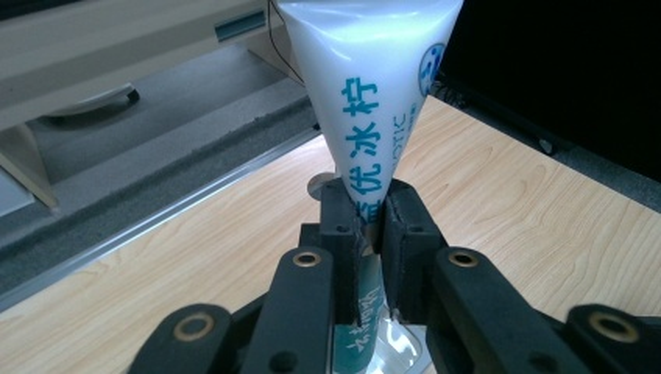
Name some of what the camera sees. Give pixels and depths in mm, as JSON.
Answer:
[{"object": "tube", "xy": [367, 117], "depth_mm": 70}]

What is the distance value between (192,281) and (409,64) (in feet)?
1.129

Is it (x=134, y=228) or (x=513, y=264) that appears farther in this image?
(x=134, y=228)

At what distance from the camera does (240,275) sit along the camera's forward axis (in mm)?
348

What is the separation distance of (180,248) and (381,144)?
35.7 cm

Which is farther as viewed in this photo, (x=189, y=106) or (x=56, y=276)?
(x=189, y=106)

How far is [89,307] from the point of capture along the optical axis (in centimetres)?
33.2

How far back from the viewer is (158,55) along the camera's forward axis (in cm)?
118.0

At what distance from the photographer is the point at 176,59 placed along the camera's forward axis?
123.2cm

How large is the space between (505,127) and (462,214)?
4.146 feet

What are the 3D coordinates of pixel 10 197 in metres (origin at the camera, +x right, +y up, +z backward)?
(-1.067, -0.033, -1.118)

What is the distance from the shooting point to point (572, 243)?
1.159ft

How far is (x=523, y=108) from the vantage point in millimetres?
1324

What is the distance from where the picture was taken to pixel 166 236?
38.5 cm

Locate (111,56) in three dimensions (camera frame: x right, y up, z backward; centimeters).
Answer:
(-71.4, 42.5, -109.2)

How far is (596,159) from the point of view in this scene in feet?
4.234

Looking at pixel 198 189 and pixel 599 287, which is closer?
pixel 599 287

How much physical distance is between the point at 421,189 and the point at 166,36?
1139 mm
